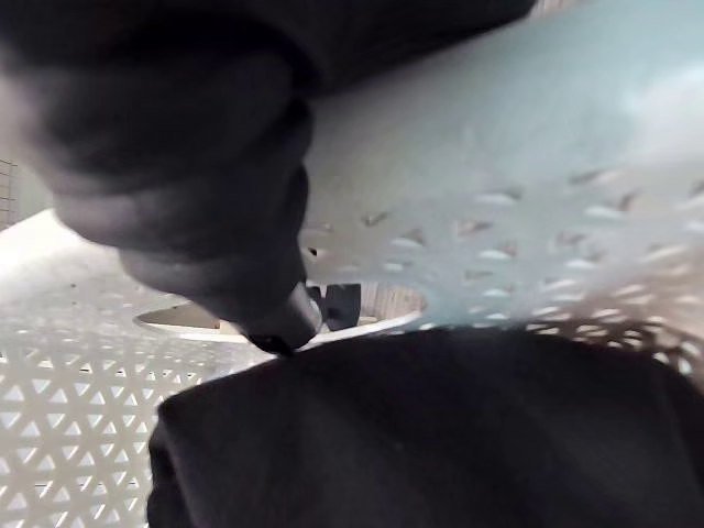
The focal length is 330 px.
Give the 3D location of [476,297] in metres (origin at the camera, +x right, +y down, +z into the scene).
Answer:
(0.045, 0.007, 0.110)

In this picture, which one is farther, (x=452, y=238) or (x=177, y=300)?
(x=177, y=300)

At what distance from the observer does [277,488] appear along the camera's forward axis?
113 mm

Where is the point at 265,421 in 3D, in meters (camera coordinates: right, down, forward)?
(-0.028, 0.053, 0.120)

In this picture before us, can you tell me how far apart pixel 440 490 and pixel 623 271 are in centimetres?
8.5

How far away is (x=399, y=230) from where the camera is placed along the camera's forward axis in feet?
0.27

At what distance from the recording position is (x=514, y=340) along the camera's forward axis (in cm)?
13.0

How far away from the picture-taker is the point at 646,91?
51 mm

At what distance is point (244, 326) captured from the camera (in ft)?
0.31

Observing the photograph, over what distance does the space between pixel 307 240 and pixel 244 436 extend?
0.08m

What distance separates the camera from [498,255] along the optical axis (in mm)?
88

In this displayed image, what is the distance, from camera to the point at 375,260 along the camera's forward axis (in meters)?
0.09

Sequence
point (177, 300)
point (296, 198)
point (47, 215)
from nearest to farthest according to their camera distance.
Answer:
point (296, 198) < point (47, 215) < point (177, 300)

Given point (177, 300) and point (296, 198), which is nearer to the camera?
point (296, 198)

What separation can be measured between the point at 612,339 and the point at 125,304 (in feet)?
0.64

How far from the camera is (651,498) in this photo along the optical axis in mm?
103

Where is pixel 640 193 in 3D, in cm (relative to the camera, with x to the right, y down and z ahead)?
(6.0, -1.7, 6.6)

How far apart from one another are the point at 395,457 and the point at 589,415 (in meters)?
0.07

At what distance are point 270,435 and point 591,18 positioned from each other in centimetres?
13.1

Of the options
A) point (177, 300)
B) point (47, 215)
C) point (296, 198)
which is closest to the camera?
point (296, 198)

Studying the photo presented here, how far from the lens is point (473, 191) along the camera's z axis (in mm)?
70
